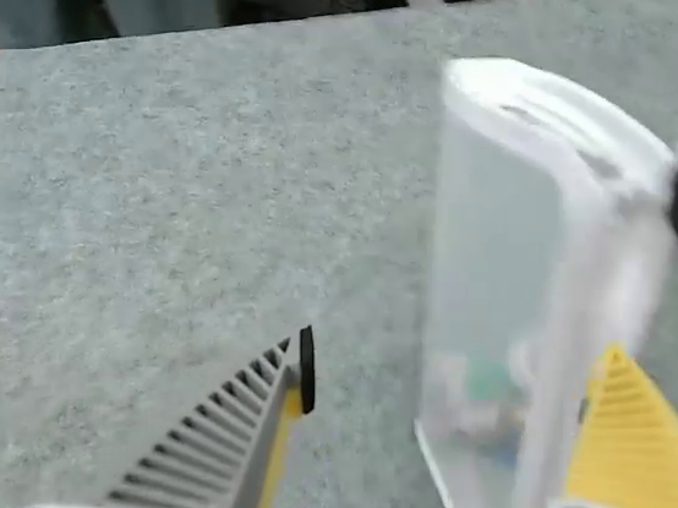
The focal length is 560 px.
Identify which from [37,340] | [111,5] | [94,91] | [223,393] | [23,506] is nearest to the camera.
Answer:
[223,393]

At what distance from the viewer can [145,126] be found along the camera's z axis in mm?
403

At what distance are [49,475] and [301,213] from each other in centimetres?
21.5

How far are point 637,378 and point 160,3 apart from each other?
87.0 centimetres

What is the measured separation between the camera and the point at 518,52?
464 mm

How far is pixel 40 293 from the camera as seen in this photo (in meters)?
0.35

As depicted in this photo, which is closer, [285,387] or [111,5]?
[285,387]

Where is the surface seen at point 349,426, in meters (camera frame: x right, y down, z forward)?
(0.006, 0.102, 0.329)

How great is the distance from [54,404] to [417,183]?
273mm

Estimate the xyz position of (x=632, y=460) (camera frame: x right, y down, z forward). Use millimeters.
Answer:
(44, 31, 84)

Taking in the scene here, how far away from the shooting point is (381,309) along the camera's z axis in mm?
360

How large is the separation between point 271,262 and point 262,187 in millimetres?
58

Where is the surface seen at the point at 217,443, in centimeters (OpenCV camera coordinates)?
(-2.0, 3.1, 9.1)

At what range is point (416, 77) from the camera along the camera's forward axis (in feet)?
1.46

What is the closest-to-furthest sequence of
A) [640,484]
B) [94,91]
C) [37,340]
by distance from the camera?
[640,484] < [37,340] < [94,91]

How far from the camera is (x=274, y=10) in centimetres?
128.9

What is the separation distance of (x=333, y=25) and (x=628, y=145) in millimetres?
367

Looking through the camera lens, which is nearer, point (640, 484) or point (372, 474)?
point (640, 484)

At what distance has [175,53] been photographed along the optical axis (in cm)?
43.2

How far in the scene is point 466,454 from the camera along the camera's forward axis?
0.32 meters

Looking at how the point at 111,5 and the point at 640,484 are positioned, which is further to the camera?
the point at 111,5

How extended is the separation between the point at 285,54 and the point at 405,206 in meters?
0.16

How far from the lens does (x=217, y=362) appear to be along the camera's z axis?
33.7 cm
